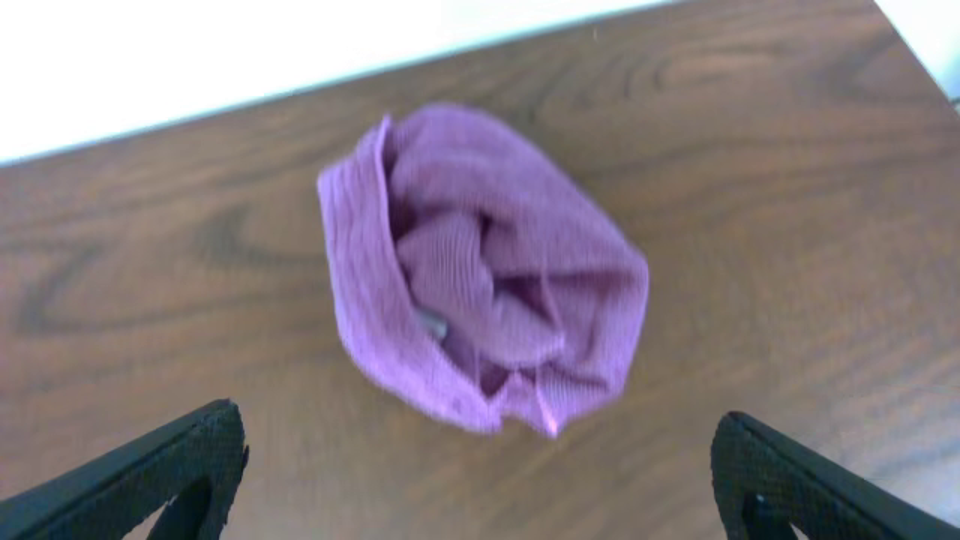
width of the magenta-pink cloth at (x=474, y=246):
157 mm
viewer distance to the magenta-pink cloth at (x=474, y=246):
185 mm
